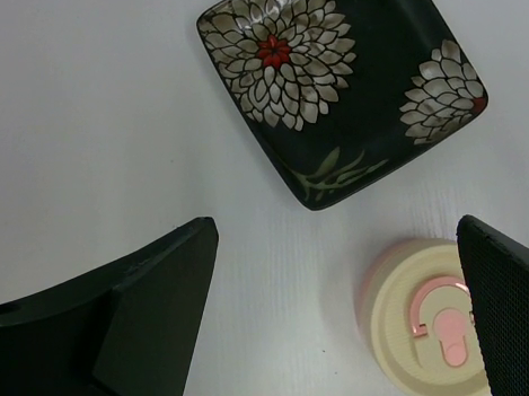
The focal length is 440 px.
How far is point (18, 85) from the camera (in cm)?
35.9
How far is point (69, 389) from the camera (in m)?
0.071
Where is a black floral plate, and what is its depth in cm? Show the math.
Position in the image: (341, 63)
Endpoints: (247, 121), (436, 8)
Span in pixels = √((436 − 247)² + (121 − 8)²) = 220 px
Physical span ≈ 19.2 cm
Depth = focal length × physical span ÷ span in pixels = 440 × 19.2 ÷ 220 = 38.4 cm
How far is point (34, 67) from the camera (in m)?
0.362
